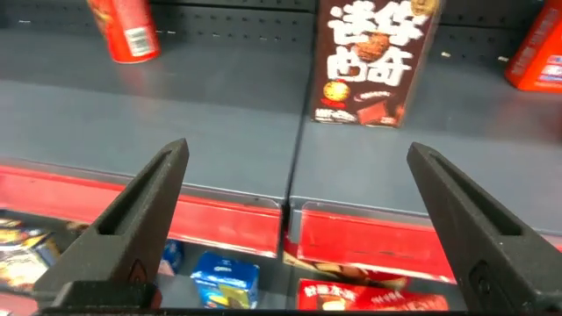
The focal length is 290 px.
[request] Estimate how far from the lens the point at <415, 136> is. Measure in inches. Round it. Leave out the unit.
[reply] 11
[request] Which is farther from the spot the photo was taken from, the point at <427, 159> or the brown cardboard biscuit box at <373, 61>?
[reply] brown cardboard biscuit box at <373, 61>
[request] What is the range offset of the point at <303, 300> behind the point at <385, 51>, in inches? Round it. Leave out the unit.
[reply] 7
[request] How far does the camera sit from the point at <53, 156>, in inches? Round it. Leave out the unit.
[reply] 10
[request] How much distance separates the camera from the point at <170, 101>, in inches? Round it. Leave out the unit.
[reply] 13
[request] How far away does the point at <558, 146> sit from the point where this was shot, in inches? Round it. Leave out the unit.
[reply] 11
